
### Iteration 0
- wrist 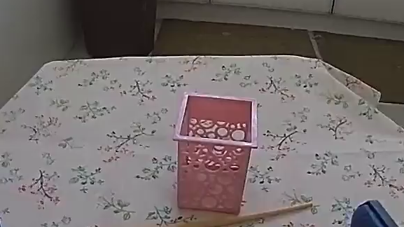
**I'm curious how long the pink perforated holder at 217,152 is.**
About 12.3 cm.


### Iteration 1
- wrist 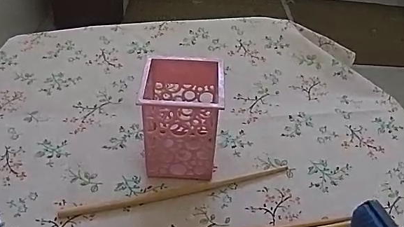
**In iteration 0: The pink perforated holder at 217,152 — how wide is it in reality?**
Somewhere near 6.9 cm.

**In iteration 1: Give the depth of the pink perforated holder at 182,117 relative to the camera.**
That's 38.6 cm.

